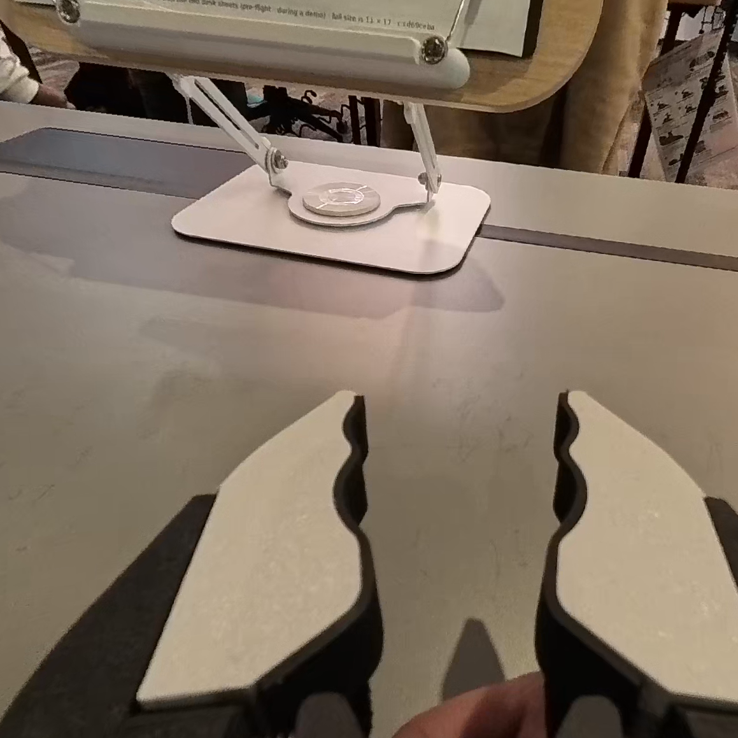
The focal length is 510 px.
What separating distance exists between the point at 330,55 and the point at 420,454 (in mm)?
206

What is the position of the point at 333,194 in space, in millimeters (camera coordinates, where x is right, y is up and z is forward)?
(-24, 140, 457)

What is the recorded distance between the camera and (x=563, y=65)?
268mm

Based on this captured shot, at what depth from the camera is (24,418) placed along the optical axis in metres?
0.278

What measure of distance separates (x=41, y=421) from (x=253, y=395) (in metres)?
0.096

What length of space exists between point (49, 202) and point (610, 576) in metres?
0.528

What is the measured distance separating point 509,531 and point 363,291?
0.204 m

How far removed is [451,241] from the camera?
40.0 cm

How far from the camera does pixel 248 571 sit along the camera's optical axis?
0.078 metres

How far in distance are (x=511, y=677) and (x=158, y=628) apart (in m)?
0.132

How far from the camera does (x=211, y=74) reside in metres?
0.330

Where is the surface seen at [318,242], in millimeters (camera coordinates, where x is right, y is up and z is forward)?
(-33, 90, 404)

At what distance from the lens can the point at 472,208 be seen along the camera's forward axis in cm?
44.5

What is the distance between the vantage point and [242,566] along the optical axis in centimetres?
7.8

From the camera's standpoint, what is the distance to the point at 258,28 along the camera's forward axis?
29.2 cm

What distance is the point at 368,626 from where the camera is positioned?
0.230 feet

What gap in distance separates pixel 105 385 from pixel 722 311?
1.222 feet

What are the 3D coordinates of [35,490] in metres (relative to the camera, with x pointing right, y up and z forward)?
(-0.137, -0.053, 0.241)
